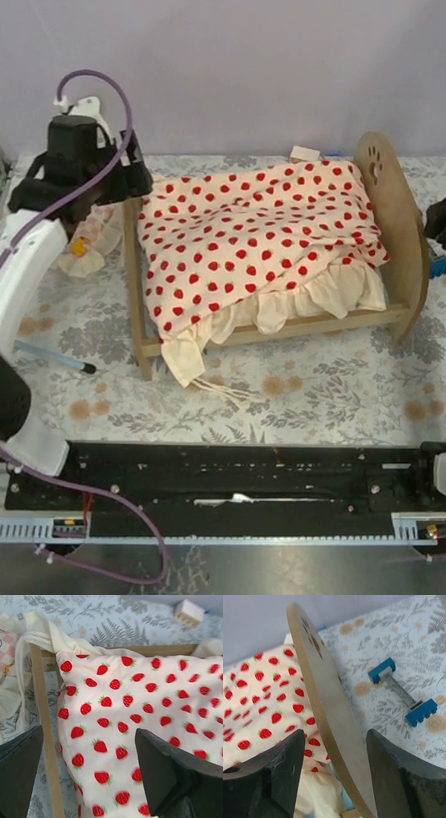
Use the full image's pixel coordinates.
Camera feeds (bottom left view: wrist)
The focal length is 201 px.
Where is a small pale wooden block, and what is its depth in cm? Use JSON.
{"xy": [189, 612], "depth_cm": 49.8}
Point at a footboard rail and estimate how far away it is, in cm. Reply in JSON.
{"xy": [42, 702], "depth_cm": 25.4}
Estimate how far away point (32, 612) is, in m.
0.263
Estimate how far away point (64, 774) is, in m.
0.394
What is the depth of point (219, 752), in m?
0.258
